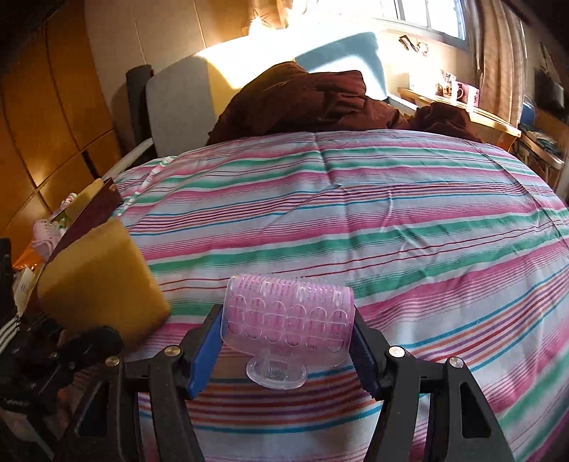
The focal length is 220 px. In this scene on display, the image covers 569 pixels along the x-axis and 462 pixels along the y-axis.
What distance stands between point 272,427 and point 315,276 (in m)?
0.103

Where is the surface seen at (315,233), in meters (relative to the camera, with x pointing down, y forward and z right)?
(-0.014, 0.183, 0.027)

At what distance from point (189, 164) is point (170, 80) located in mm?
834

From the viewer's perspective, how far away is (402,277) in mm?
138

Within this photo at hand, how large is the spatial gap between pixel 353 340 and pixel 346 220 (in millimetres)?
122

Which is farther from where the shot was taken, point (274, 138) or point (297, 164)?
point (274, 138)

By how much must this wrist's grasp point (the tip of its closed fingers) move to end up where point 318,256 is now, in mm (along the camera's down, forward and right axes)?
(-32, 36, 26)

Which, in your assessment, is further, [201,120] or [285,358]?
[201,120]

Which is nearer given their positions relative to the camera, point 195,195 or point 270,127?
point 195,195

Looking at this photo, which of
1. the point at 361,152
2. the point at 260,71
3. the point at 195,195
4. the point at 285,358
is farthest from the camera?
the point at 260,71

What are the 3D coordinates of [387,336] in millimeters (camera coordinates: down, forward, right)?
(49, 107, 59)

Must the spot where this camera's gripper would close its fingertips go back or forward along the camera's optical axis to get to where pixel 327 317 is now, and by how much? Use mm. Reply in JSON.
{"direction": "back", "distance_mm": 30}

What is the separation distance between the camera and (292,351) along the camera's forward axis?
0.325 ft

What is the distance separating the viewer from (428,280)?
0.131 metres

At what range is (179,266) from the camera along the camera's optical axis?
0.176 m

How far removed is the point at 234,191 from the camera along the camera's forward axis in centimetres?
25.2

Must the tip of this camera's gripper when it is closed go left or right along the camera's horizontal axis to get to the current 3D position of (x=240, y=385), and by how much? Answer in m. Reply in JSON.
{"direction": "left", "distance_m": 0.025}

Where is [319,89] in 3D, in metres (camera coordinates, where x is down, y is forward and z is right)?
(-0.271, 0.293, 0.061)

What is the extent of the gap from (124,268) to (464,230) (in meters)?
0.277

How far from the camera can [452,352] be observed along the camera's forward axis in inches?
3.62

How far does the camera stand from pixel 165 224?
226mm

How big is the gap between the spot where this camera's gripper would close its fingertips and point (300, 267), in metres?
0.041

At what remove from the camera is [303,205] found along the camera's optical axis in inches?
8.26

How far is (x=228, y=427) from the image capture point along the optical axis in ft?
0.282

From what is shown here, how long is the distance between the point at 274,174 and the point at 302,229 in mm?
112

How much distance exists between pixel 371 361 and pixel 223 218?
19.0 cm

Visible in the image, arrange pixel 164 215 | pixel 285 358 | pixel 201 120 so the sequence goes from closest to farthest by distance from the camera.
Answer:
pixel 285 358 < pixel 164 215 < pixel 201 120
